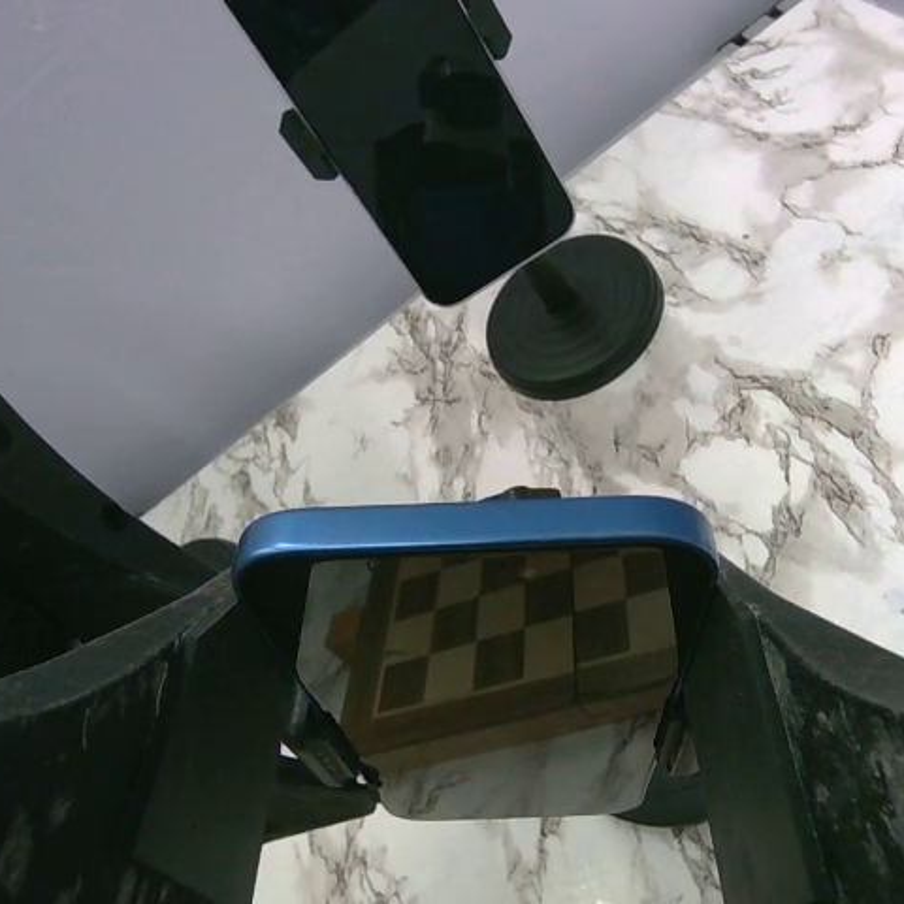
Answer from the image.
Q: Can you say whether the phone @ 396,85 must move left to come in line with the gripper, which is not moving? Answer yes or no.
A: no
Q: Is the chessboard @ 481,654 farther from or closer to the camera than the phone? State which.
A: closer
Q: To reach the phone in this image, which way should the chessboard @ 481,654 go vertically?
A: up
